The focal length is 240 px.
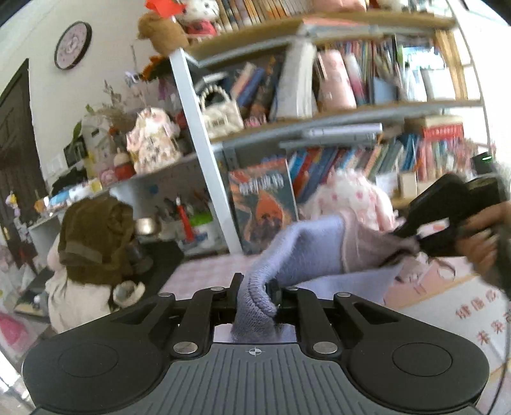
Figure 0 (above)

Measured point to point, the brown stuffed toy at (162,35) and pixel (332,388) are 723 millimetres apart.
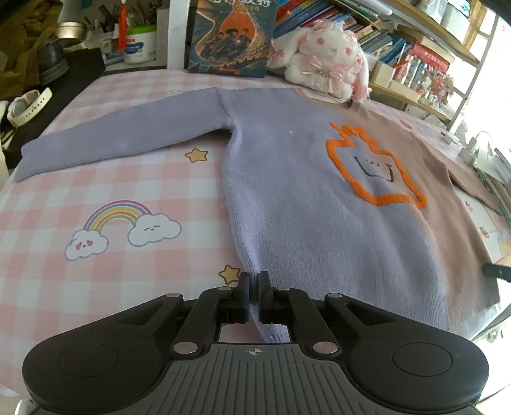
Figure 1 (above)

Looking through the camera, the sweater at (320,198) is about 226 millimetres away.
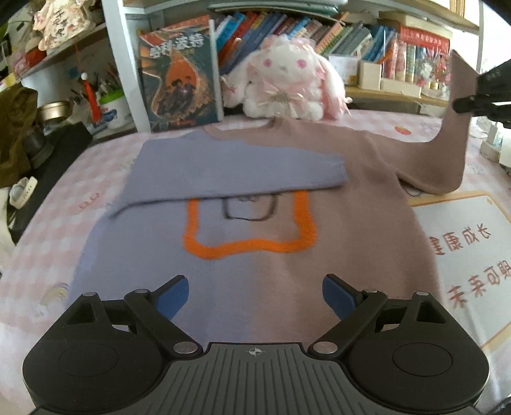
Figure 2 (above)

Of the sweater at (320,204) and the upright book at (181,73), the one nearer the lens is the sweater.
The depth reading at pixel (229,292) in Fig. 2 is 185 millimetres.
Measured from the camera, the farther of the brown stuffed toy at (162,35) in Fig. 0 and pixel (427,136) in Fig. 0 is pixel (427,136) in Fig. 0.
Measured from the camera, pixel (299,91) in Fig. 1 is 395 millimetres away.
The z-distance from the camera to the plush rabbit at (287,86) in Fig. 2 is 385 millimetres.
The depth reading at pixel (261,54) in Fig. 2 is 362 millimetres.
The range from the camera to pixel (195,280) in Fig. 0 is 595 millimetres.
